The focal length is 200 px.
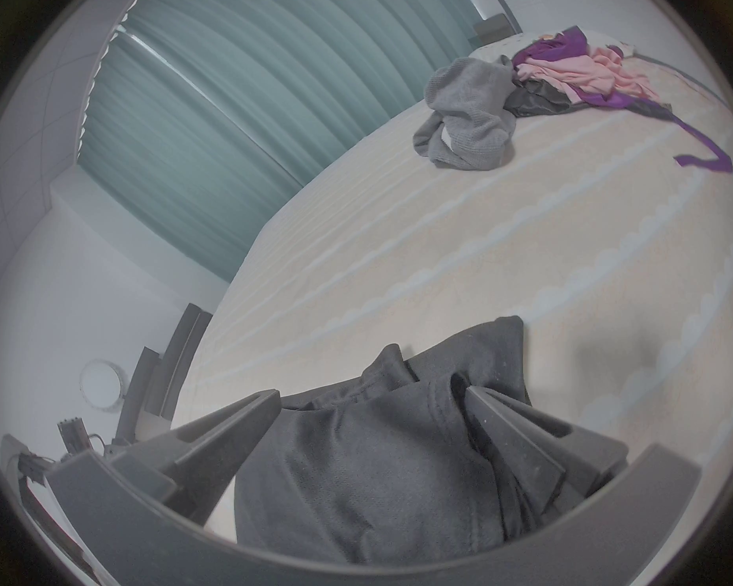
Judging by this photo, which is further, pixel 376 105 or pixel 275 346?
pixel 376 105

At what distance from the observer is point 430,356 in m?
0.131

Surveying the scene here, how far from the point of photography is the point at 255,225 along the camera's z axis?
168.3 cm

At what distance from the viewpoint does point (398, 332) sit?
173 millimetres

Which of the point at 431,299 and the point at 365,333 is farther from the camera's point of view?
the point at 365,333

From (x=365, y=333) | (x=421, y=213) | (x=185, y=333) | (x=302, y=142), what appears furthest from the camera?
(x=185, y=333)

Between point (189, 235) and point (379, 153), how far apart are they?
2.230m

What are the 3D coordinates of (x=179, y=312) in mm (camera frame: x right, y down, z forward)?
(-1948, 208, 1670)

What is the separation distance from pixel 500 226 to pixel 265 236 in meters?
1.081

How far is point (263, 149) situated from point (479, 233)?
1.628m

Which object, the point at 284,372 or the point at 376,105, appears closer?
the point at 284,372

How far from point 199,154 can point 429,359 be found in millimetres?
2012

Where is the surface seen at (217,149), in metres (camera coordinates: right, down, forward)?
(-1.122, -1.076, 1.118)

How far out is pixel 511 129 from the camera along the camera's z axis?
0.211 m

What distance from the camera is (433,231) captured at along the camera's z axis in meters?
0.211

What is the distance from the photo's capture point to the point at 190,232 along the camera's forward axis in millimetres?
1662

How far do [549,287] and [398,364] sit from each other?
0.118m

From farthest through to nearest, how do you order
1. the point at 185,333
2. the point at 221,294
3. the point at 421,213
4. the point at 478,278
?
1. the point at 221,294
2. the point at 185,333
3. the point at 421,213
4. the point at 478,278

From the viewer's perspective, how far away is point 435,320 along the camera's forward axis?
0.514ft

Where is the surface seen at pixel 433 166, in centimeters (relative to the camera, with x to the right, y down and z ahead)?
(10.9, -20.3, 28.9)

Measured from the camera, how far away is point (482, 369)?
101mm

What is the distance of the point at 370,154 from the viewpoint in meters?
0.606
